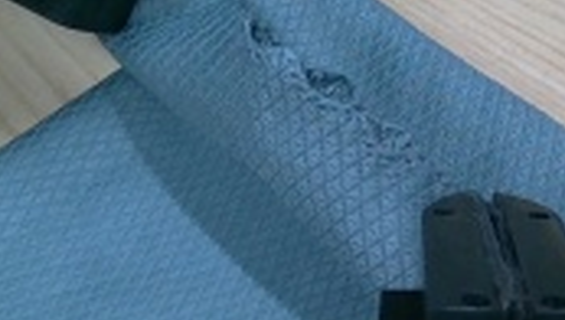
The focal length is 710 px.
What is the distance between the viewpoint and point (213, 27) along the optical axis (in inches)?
5.60

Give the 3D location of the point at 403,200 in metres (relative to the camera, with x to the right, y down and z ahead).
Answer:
(0.019, 0.006, 0.108)

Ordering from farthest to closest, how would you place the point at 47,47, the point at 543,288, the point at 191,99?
the point at 47,47, the point at 191,99, the point at 543,288

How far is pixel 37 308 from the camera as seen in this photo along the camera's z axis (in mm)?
141

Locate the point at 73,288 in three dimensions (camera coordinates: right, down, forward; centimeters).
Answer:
(-3.9, 2.5, 14.3)

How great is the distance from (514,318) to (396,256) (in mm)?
33

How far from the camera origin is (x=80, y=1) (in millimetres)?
151

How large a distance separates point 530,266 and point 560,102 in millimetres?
85

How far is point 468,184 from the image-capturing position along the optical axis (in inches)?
5.05

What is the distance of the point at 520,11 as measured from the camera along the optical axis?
0.174 meters

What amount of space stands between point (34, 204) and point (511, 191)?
100mm

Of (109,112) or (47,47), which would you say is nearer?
(109,112)

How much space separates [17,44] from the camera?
8.01 inches

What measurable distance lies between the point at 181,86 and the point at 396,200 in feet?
0.173

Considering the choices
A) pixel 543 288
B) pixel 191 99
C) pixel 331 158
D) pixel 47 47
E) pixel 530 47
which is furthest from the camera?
pixel 47 47

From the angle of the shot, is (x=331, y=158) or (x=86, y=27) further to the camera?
(x=86, y=27)

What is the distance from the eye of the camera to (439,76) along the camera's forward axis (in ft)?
0.489

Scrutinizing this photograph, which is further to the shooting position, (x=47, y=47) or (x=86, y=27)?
(x=47, y=47)

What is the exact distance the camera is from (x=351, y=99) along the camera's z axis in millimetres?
128

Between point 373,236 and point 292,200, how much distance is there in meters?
0.020

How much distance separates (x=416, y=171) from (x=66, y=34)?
0.403 feet

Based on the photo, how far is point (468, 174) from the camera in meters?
0.130

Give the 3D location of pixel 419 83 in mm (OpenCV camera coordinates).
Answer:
(29, -16, 148)
